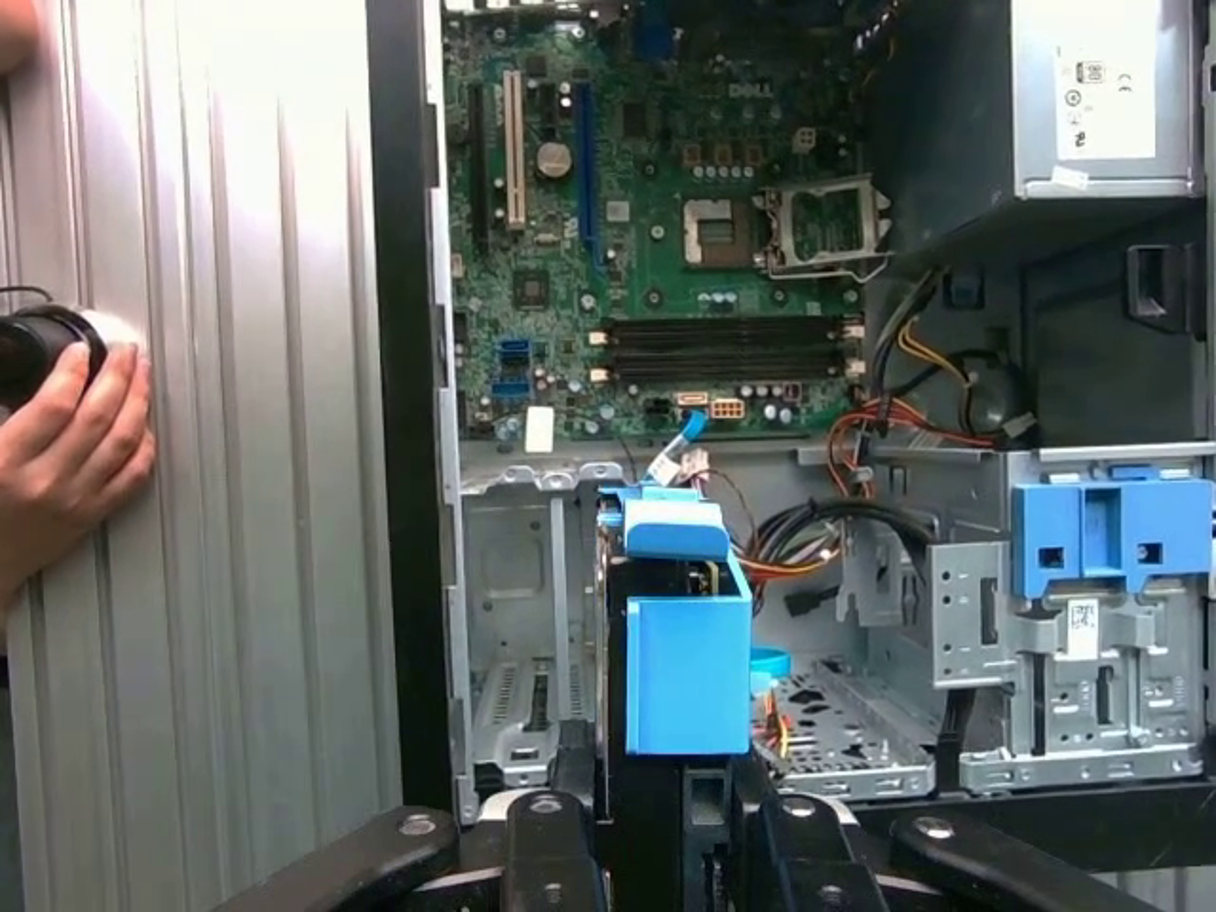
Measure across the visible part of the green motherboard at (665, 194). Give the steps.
Physical size ~ 22.0 cm
Edges: (662, 50), (670, 430)
Size in the image = sqrt((670 - 662)**2 + (430 - 50)**2) = 380 px
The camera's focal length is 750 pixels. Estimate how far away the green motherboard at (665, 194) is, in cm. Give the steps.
Distance from the camera = focal length * physical size / size in the image = 750 * 22.0 / 380 = 43.4 cm
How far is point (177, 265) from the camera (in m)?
0.44
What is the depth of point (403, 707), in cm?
28.3
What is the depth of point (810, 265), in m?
0.44
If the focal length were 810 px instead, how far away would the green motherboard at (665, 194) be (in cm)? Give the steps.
Distance from the camera = focal length * physical size / size in the image = 810 * 22.0 / 380 = 46.9 cm
